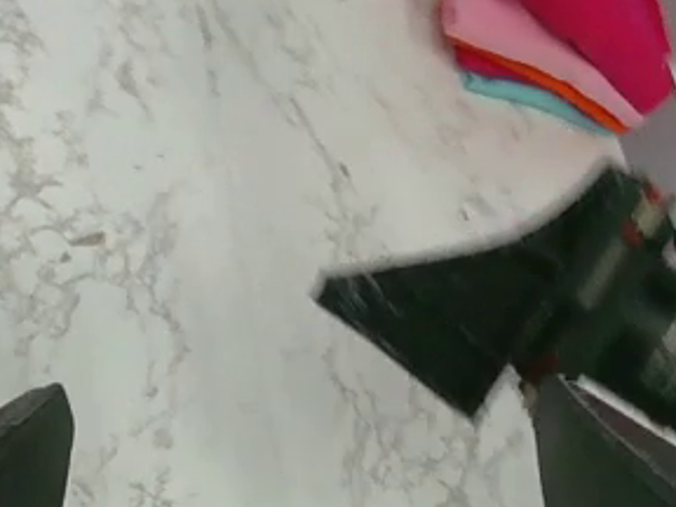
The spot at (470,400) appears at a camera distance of 32.4 centimetres.
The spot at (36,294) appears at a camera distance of 54.1 centimetres.
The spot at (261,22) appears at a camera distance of 76.0 centimetres.
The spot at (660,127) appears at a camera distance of 104.6 centimetres.
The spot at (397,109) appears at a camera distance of 81.7 centimetres.
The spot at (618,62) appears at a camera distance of 88.1 centimetres.
